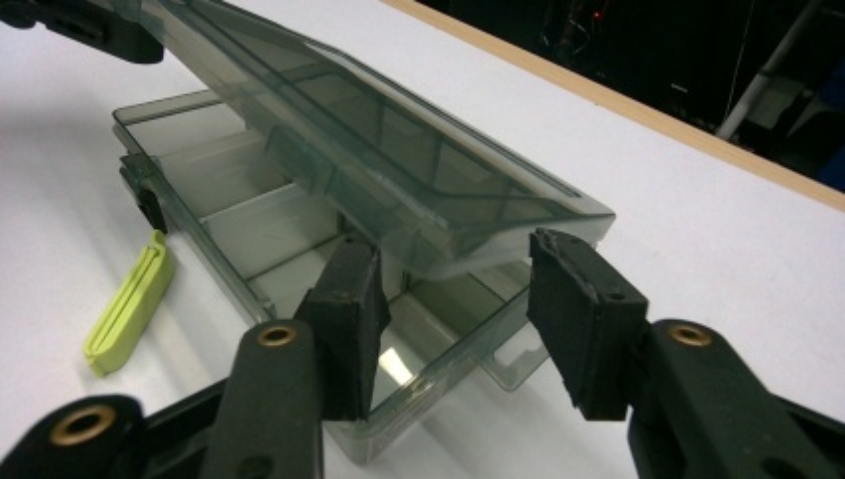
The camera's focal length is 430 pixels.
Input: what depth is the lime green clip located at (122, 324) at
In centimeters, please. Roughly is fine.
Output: 16 cm from the camera.
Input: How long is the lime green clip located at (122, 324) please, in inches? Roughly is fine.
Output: 2 in or so.
